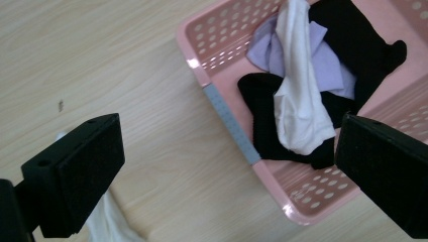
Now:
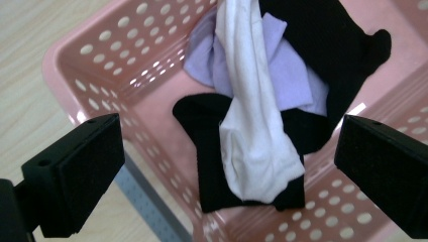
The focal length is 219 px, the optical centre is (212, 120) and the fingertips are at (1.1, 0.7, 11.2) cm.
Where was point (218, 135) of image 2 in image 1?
[272, 101]
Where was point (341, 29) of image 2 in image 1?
[368, 38]
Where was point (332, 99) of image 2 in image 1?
[359, 86]
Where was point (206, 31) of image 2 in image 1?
[267, 30]
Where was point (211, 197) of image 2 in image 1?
[264, 145]
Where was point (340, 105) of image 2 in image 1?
[366, 91]
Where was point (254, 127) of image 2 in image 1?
[302, 94]
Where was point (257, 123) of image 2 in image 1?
[305, 91]
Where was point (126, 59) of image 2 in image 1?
[211, 43]
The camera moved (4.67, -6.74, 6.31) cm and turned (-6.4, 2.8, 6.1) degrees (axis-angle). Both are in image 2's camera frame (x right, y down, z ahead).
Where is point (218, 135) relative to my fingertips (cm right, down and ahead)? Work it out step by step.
Match in image 1: (272, 101)
Lens distortion: small
Corrected for the turn = (272, 101) rotated by (6.4, -2.8, -6.1) degrees = (258, 71)
Disparity in y = 71 - 135 = -64 px
Pixels from centre = 71 - 120 = -49 px
Depth = (focal length * move down - pixels from centre * move ahead) / disparity = (219 * (-6.74) - (-49) * 6.31) / (-64) = (-1476.06 - (-309.19)) / (-64) = -1166.87 / (-64) = 18.2 cm
Right of the camera = (x - centre x) * depth / focal length = (218 - 212) * 18.2 / 219 = 0.5 cm
Down from the camera = (y - centre y) * depth / focal length = (135 - 120) * 18.2 / 219 = 1.2 cm
Offset = (right, down, depth) - fingertips = (0.5, 1.2, 18.2) - (1.1, 0.7, 11.2) = (-0.6, 0.5, 7.0) cm
If I closed now, would that point be between the fingertips? no
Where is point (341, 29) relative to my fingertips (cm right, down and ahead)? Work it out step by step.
Match in image 1: (368, 38)
Lens distortion: small
Corrected for the turn = (368, 38) rotated by (6.4, -2.8, -6.1) degrees = (349, -4)
Disparity in y = -4 - 29 = -33 px
Pixels from centre = -4 - 120 = -124 px
Depth = (focal length * move down - pixels from centre * move ahead) / disparity = (219 * (-6.74) - (-124) * 6.31) / (-33) = (-1476.06 - (-782.44)) / (-33) = -693.62 / (-33) = 21.0 cm
Right of the camera = (x - centre x) * depth / focal length = (341 - 212) * 21.0 / 219 = 12.4 cm
Down from the camera = (y - centre y) * depth / focal length = (29 - 120) * 21.0 / 219 = -8.7 cm
Offset = (right, down, depth) - fingertips = (12.4, -8.7, 21.0) - (1.1, 0.7, 11.2) = (11.3, -9.4, 9.8) cm
If I closed now, would that point be between the fingertips? no
